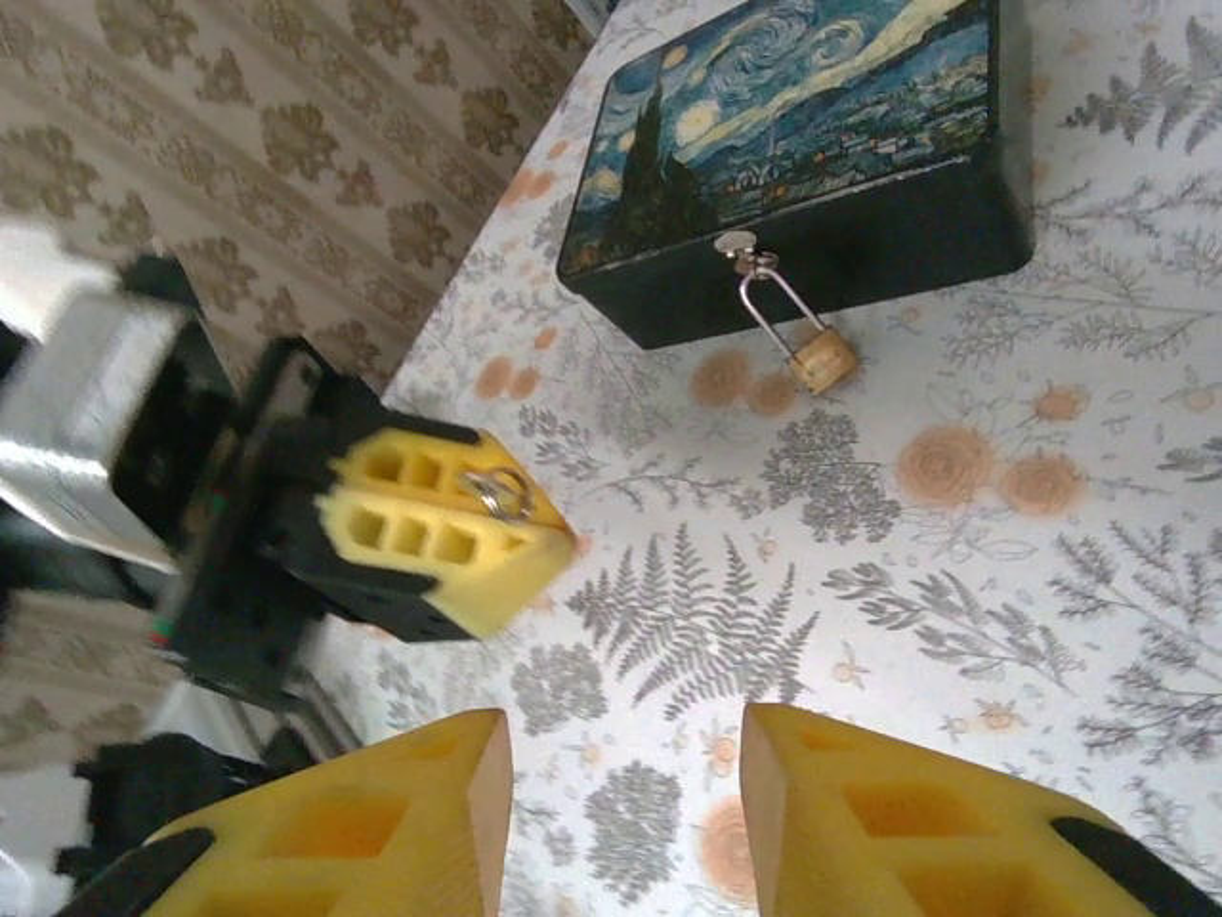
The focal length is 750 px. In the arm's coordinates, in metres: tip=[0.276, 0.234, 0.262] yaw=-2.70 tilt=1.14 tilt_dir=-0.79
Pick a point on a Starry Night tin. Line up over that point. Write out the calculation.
Starry Night tin: at (821, 134)
Going straight down, the gripper lands at: (1036, 865)
Error right in the picture ≈ 0.017 m (measured in the arm's xy plane; from this camera angle, the point appears left of the landing spot)
Error up in the picture ≈ 0.302 m
Picture right, in the arm's axes = (cos(yaw), sin(yaw)) = (cos(-2.70), sin(-2.70)) = (-0.904, -0.427)
Picture up, in the arm's axes = (-sin(yaw), cos(yaw)) = (0.427, -0.904)
Move = error right × picture right + error up × picture up = 0.017 × (-0.904, -0.427) + 0.302 × (0.427, -0.904) = (0.114, -0.280) m
Goal = tip + move = (0.276, 0.234) + (0.114, -0.280) = (0.390, -0.046) m
Length of the move = √(0.114² + (-0.280)²) = 0.302 m
Lined up to begin with (within 0.02 m)? 0.302 ≥ 0.02, so no
